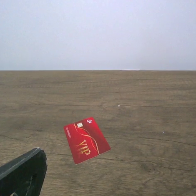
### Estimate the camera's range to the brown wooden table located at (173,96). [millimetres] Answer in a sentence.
Along the camera's viewing axis, the brown wooden table located at (173,96) is 346 millimetres out.

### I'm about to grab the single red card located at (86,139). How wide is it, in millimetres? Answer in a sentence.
In reality, the single red card located at (86,139) is 54 millimetres wide.

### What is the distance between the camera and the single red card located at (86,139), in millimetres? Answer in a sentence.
From the viewpoint of this photo, the single red card located at (86,139) is 256 millimetres away.

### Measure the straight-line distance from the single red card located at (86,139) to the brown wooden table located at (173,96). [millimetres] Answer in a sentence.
The straight-line distance between the single red card located at (86,139) and the brown wooden table located at (173,96) is 203 millimetres.

